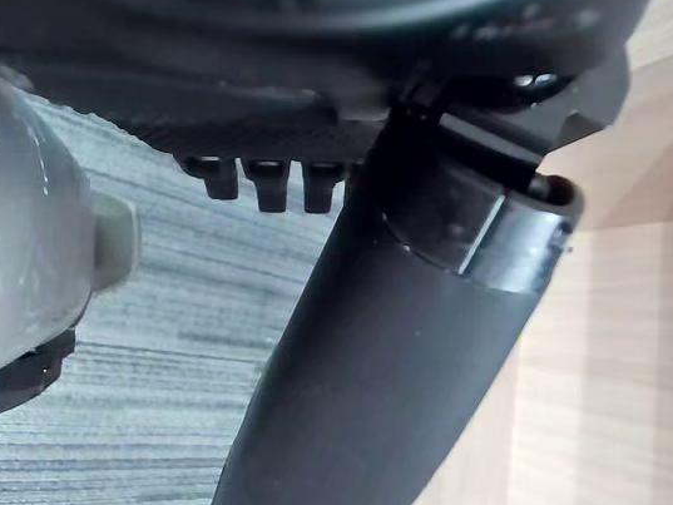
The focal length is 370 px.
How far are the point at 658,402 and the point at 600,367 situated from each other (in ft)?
0.261

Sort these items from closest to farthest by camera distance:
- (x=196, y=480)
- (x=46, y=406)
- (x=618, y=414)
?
(x=46, y=406) < (x=196, y=480) < (x=618, y=414)

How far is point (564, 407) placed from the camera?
58.9cm

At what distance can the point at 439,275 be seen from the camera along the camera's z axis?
0.155 ft

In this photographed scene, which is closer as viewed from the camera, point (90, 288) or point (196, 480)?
point (90, 288)

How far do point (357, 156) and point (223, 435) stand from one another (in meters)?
0.480

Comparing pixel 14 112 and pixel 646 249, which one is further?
pixel 646 249

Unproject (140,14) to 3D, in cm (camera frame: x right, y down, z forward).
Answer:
(-2.0, -2.4, 3.8)

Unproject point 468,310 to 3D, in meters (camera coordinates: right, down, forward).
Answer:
(0.017, 0.007, 0.048)

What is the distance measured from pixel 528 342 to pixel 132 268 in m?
0.691

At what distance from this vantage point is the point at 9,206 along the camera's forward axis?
74 mm

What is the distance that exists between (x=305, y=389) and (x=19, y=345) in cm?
8.6

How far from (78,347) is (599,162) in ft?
1.983

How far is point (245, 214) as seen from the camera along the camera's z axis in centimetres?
50.1

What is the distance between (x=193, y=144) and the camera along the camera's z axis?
0.259ft

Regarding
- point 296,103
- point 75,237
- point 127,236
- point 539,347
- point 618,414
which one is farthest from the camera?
point 539,347

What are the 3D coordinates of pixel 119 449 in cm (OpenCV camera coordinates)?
(-24.0, 21.8, 40.0)

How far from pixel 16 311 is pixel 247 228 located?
1.390 feet

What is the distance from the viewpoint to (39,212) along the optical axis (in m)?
0.084

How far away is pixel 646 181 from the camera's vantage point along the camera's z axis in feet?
1.458

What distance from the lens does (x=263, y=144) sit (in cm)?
7.8

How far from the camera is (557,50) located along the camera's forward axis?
44 millimetres

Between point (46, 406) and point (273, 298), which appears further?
point (273, 298)
